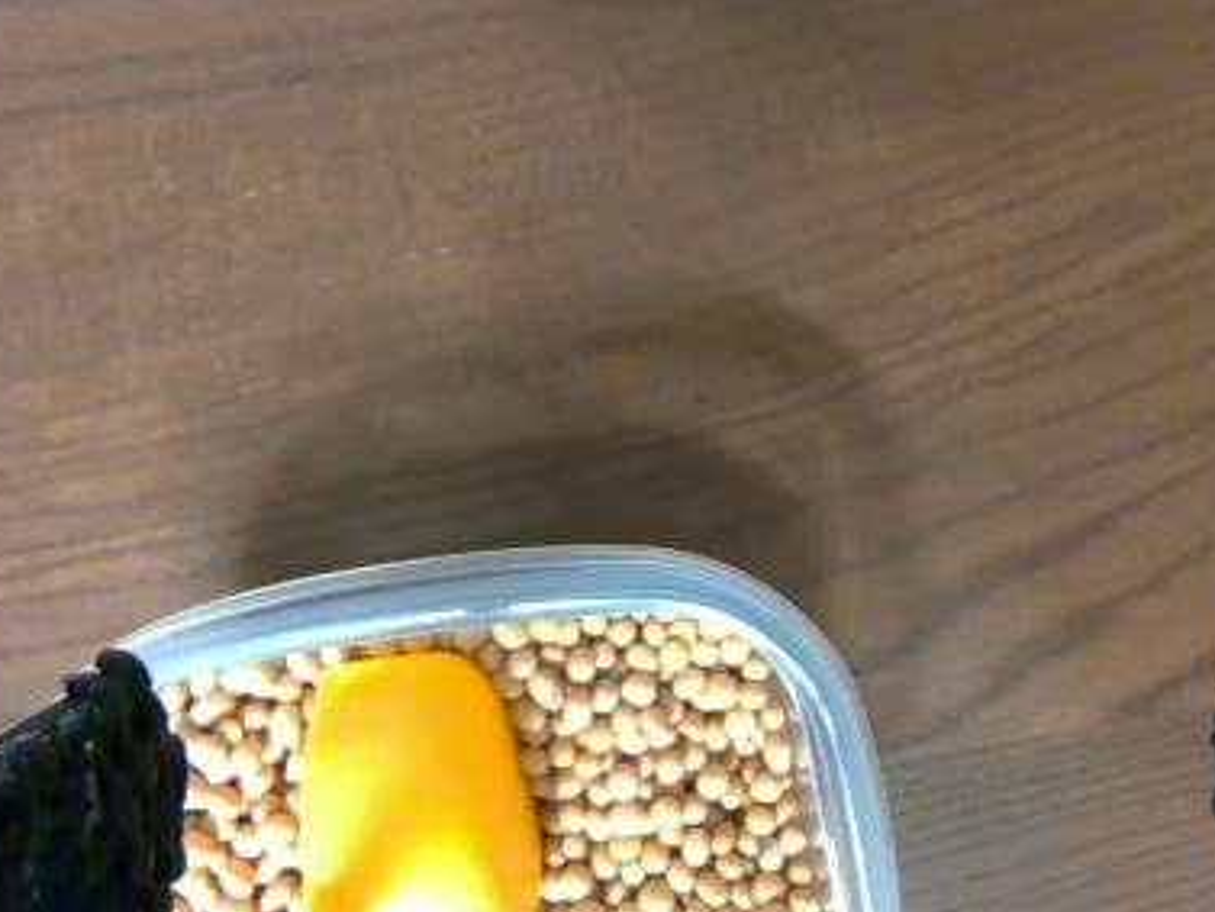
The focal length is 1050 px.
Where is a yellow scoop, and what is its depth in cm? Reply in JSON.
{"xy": [420, 816], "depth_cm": 17.9}
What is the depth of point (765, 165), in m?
0.257
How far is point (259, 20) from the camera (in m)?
0.260
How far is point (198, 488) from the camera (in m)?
0.259
